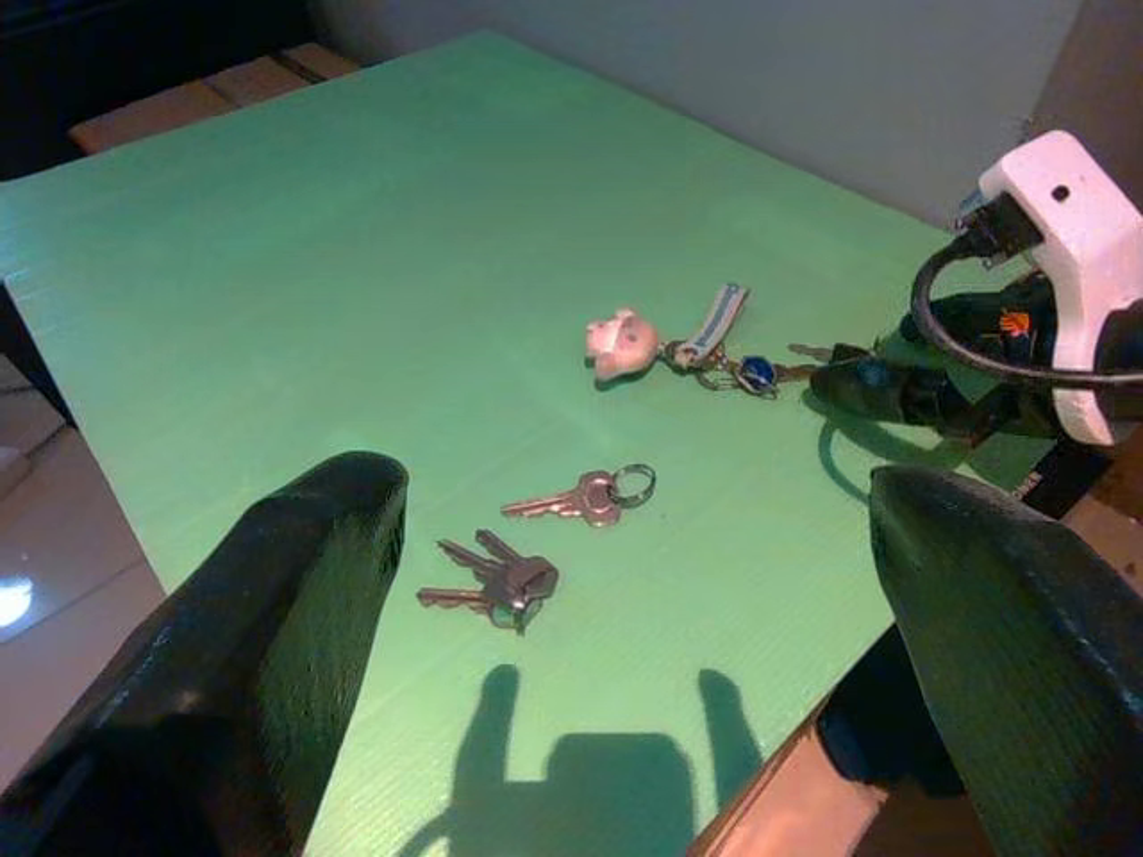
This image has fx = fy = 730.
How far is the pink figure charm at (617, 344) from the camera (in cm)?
37.0
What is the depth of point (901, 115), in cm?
43.8
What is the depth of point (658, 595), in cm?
29.4
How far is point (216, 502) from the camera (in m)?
0.324
